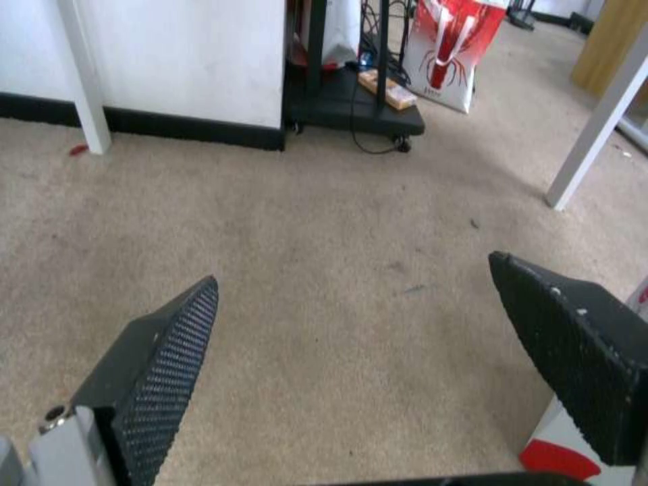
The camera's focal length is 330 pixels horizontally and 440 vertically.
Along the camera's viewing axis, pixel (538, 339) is 3.6 in out.
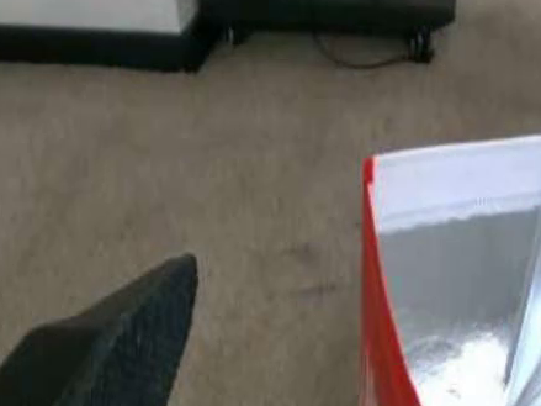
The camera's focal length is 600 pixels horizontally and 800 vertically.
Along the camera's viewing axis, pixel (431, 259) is 10.2 in out.
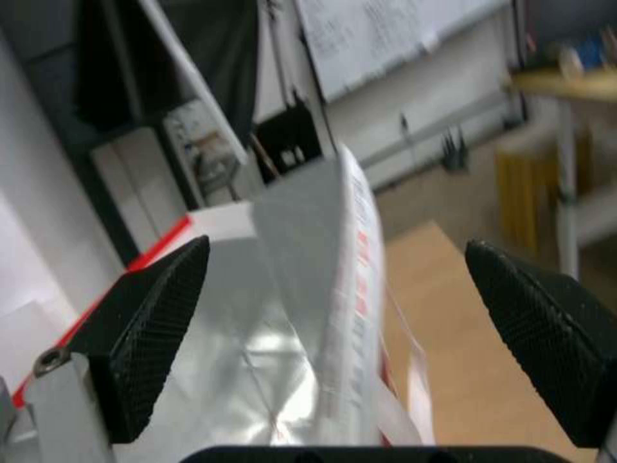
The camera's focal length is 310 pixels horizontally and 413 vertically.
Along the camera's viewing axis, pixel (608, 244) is 54.0 in out.
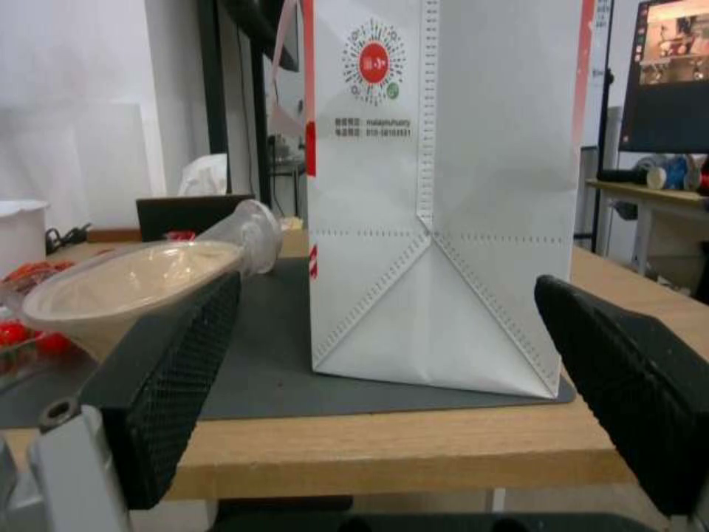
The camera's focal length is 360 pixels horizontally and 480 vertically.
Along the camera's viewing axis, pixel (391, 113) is 9.7 in out.
